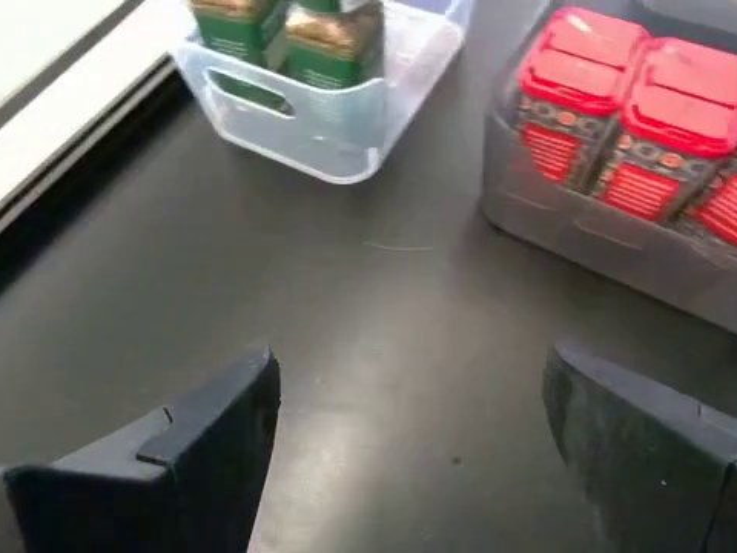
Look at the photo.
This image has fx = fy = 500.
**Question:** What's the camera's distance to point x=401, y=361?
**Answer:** Approximately 258 millimetres.

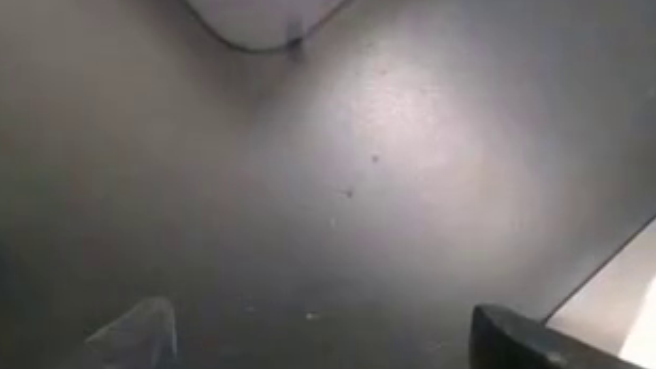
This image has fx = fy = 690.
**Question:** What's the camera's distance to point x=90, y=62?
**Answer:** Approximately 242 millimetres.

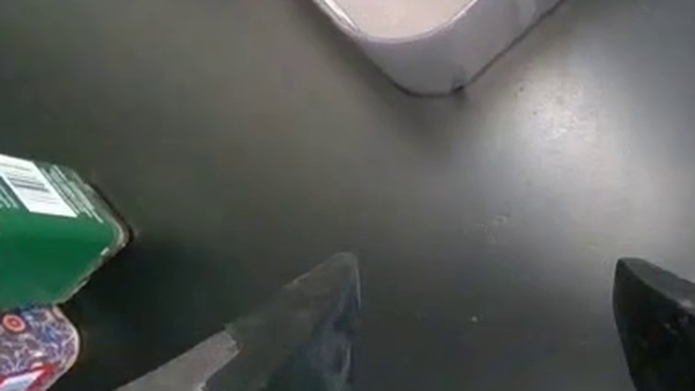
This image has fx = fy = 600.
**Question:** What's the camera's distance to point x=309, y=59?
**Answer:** Approximately 261 millimetres.

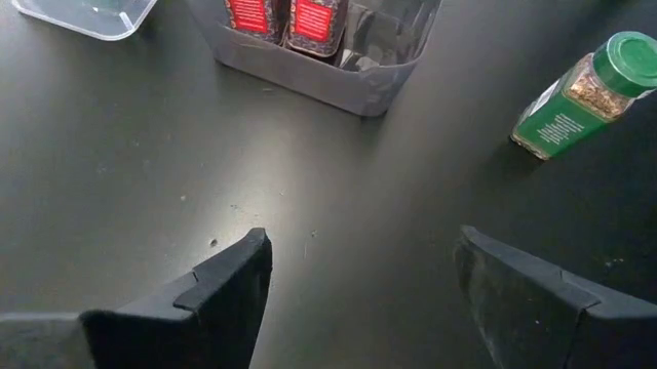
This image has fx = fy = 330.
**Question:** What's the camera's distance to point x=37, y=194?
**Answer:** Approximately 261 millimetres.

